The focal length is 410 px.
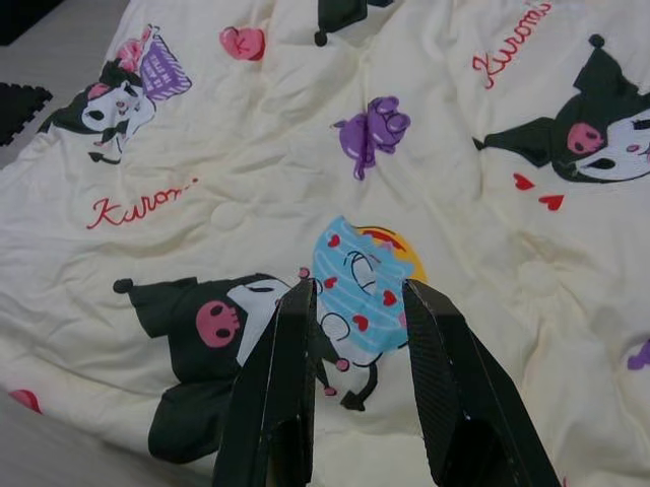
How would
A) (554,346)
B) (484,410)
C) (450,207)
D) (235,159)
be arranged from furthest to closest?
(235,159)
(450,207)
(554,346)
(484,410)

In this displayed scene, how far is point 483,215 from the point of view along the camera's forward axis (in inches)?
16.87

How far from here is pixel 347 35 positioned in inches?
22.77

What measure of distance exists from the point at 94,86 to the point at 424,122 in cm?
48.8

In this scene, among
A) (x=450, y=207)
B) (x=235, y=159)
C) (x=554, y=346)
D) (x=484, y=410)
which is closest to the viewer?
(x=484, y=410)

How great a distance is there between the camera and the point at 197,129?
0.55 metres

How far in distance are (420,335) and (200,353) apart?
1.103 ft

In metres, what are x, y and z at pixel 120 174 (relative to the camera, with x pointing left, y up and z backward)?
(0.265, 0.093, -0.541)

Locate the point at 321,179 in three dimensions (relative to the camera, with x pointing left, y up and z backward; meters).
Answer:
(0.003, 0.077, -0.485)

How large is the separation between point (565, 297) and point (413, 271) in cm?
13.4

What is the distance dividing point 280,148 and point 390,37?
8.83 inches

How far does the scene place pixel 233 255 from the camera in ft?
1.47

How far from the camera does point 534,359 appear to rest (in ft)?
1.15

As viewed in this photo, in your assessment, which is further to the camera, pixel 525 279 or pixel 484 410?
pixel 525 279

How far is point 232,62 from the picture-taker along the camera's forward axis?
59.7cm

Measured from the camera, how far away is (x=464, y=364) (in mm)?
78

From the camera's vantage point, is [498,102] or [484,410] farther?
[498,102]

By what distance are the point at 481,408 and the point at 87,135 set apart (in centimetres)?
64.9

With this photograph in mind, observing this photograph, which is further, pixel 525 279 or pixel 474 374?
pixel 525 279

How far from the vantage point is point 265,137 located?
530 mm

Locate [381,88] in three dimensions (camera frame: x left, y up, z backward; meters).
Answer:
(-0.074, 0.201, -0.533)

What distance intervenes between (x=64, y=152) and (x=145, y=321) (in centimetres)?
32.7

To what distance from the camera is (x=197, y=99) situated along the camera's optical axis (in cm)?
57.7
